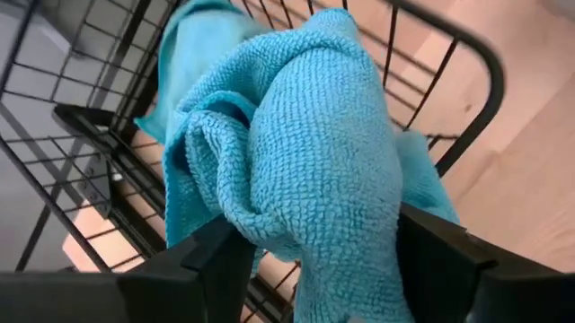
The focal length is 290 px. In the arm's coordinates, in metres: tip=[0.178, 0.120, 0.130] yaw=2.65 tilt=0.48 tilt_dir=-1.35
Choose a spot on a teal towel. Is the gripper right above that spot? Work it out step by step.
Teal towel: pixel (305, 152)
Going straight down, the gripper lands at: (316, 215)
Offset right in the image ≈ 0.005 m (as if seen from straight overhead; perspective puts the point's pixel left of the landing spot)
Offset up in the image ≈ 0.022 m
Image right, in the arm's axes = (cos(yaw), sin(yaw)) = (cos(2.65), sin(2.65)) = (-0.882, 0.472)
Image up, in the arm's axes = (-sin(yaw), cos(yaw)) = (-0.472, -0.882)
Move = offset right · image right + offset up · image up = 0.005 · (-0.882, 0.472) + 0.022 · (-0.472, -0.882) = (-0.015, -0.017) m
Target = tip + move = (0.178, 0.120) + (-0.015, -0.017) = (0.163, 0.103) m
Distance to move = √((-0.015)² + (-0.017)²) = 0.023 m
Lined up (within 0.02 m)? 0.023 ≥ 0.02, so no
